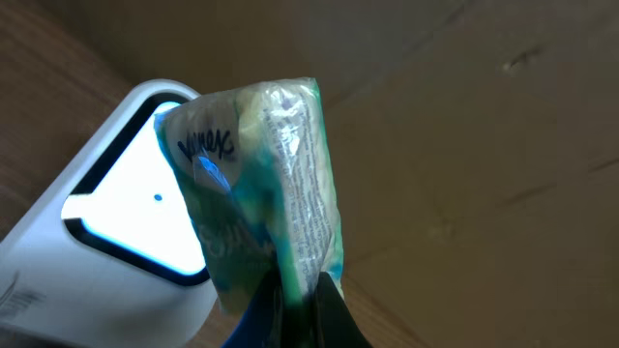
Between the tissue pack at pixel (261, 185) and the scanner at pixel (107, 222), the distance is 9.3cm.
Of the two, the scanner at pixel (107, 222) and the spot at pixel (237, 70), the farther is the spot at pixel (237, 70).
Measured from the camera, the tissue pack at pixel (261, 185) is 7.6cm away.
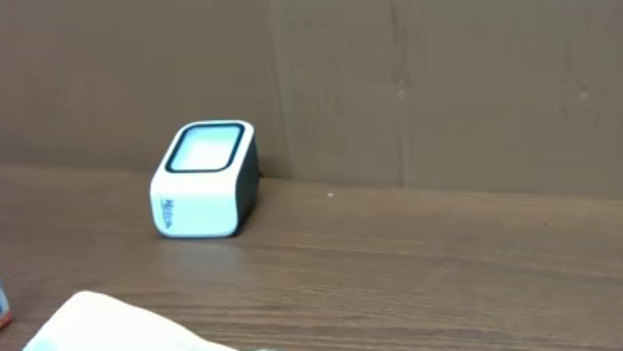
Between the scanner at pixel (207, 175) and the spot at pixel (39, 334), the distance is 21.7cm.
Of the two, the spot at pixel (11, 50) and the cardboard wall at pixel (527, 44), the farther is the spot at pixel (11, 50).
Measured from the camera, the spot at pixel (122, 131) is 81.3cm away.
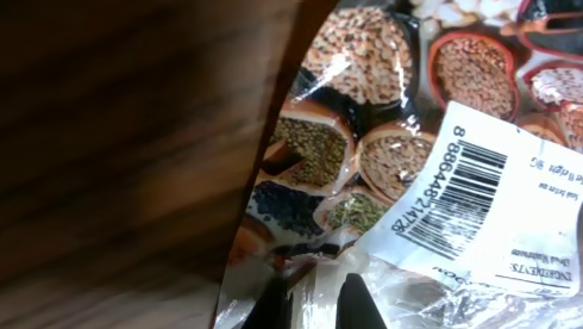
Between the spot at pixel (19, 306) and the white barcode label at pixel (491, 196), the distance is 9.7cm.
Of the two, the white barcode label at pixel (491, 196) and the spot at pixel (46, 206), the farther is the white barcode label at pixel (491, 196).
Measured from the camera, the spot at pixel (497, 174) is 8.4cm away.
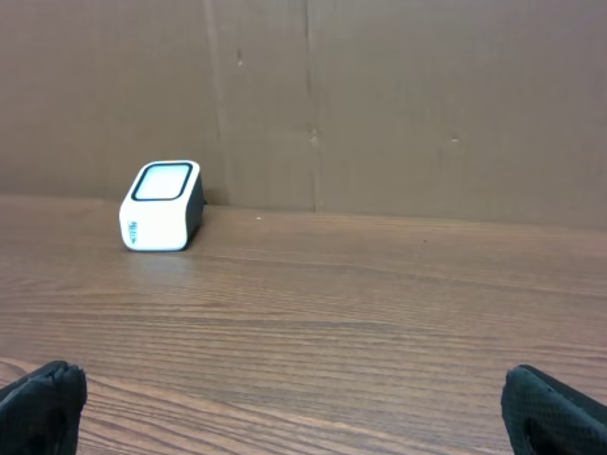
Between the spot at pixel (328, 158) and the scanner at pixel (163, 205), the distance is 24.2cm.
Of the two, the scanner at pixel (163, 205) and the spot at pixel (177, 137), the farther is the spot at pixel (177, 137).
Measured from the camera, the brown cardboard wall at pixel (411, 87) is 55.2cm away.
